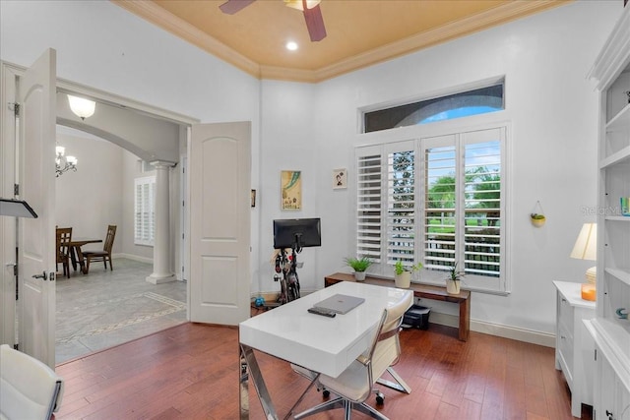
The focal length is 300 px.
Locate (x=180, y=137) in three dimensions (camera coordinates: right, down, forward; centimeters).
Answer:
(-257, -139, 567)

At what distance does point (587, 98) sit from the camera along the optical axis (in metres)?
2.75

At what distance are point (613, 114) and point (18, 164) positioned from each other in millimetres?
4034

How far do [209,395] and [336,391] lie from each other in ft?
3.66

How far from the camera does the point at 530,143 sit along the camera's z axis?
3.00 m

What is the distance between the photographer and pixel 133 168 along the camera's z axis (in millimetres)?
8273

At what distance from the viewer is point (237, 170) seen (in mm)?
3490

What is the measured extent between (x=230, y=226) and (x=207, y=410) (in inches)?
75.1

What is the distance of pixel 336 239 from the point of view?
4.32 m

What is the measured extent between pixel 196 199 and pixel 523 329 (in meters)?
3.84

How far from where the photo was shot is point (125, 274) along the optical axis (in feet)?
20.4

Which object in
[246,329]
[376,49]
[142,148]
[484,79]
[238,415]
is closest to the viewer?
[246,329]

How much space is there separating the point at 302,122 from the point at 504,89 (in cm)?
259

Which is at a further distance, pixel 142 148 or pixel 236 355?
pixel 142 148

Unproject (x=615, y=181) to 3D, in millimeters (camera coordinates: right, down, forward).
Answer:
(1702, -162, 1680)

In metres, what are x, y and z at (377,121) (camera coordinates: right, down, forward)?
(0.86, -1.23, 4.11)

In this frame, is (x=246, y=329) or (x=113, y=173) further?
(x=113, y=173)

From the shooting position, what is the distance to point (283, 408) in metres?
2.04

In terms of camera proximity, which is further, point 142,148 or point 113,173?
point 113,173

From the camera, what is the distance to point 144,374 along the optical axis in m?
2.46

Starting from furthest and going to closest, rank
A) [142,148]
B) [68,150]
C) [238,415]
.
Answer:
[68,150], [142,148], [238,415]

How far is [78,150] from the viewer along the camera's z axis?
7.62m

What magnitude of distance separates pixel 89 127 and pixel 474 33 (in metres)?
5.31
